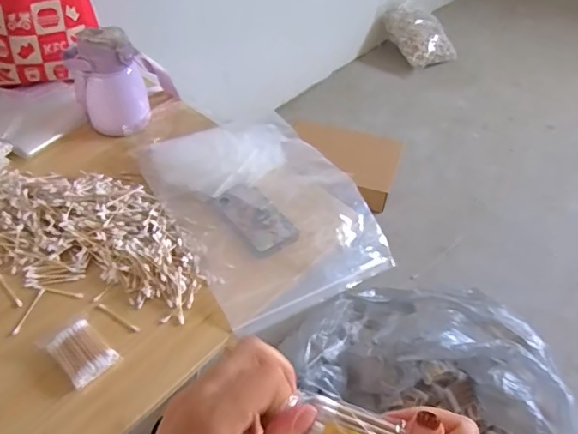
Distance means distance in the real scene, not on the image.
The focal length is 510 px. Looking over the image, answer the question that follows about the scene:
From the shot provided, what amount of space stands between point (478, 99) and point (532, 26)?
2.106 feet

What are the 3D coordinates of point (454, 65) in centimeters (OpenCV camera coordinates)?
(63.7, -58.4, 198.2)

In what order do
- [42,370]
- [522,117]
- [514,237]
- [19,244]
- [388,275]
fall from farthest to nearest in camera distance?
[522,117] → [514,237] → [388,275] → [19,244] → [42,370]

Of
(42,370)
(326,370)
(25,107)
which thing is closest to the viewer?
(42,370)

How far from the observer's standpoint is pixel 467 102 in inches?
71.29

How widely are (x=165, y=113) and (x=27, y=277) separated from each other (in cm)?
38.8

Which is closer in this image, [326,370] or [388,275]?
[326,370]

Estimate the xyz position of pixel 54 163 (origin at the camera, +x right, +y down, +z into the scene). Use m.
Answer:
(-0.385, -0.088, 0.844)

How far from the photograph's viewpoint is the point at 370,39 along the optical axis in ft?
6.593

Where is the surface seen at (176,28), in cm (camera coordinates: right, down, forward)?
(-31.8, -53.0, 144.6)

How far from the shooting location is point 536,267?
1.466 metres

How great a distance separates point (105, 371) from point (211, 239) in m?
0.224

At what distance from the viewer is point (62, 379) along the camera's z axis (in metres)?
0.601

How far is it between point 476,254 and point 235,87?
2.872 ft

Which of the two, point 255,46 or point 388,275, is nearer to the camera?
point 388,275

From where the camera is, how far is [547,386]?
1.001m

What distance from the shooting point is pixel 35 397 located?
1.926 ft

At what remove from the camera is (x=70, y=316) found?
65.6 centimetres

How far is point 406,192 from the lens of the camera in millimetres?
1564

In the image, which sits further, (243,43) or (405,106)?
(405,106)

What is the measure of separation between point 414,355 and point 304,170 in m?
0.448

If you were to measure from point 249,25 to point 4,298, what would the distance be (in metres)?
1.141

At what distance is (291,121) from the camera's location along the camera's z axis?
1701mm
